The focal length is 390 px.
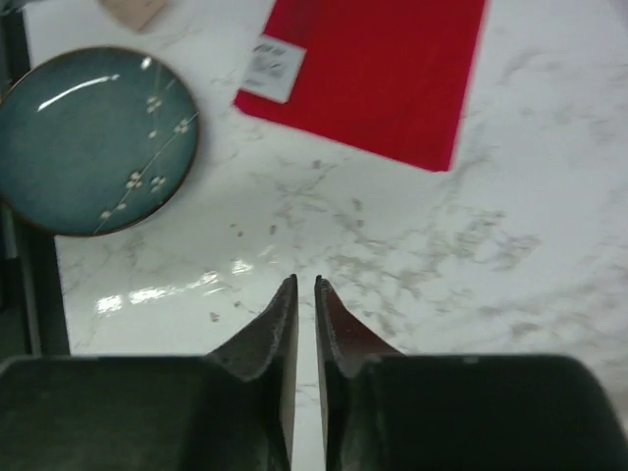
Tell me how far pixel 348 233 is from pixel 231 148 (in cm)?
15.7

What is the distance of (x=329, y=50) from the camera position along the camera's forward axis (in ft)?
1.451

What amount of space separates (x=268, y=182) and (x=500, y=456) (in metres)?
0.391

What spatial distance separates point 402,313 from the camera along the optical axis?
38.0 cm

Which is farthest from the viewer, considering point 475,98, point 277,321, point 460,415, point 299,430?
point 475,98

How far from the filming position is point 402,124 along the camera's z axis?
42.7 centimetres

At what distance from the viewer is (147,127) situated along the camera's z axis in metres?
0.411

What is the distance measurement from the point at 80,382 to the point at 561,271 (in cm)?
45.6

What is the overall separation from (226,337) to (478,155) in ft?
1.329

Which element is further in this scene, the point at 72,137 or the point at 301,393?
the point at 72,137

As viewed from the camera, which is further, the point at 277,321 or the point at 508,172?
the point at 508,172

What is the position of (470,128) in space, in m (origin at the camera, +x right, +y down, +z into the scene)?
(0.178, -0.122, 0.430)

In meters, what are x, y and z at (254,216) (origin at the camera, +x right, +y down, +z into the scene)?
(-0.060, -0.021, 0.399)

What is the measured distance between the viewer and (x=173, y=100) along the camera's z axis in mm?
411

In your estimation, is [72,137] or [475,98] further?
[475,98]

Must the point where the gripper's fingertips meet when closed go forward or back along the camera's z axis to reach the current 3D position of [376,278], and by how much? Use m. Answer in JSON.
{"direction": "forward", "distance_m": 0.238}

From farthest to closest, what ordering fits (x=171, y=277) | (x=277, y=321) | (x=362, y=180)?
(x=362, y=180) → (x=171, y=277) → (x=277, y=321)

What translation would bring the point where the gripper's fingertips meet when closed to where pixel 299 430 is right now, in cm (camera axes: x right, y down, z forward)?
(-1.0, 15.8, 20.3)

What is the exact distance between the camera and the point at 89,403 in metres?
0.033

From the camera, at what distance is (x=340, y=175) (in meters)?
0.413

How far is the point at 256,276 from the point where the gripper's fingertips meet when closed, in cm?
24.3

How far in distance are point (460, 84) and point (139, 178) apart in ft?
1.219

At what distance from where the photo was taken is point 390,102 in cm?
43.3

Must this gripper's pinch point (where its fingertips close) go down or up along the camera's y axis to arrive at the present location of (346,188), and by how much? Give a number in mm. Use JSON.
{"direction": "up", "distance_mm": 71}

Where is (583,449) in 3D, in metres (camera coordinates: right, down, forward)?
(0.022, 0.017, 0.030)

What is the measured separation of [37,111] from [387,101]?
37.9 centimetres

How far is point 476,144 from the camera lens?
42.5 cm
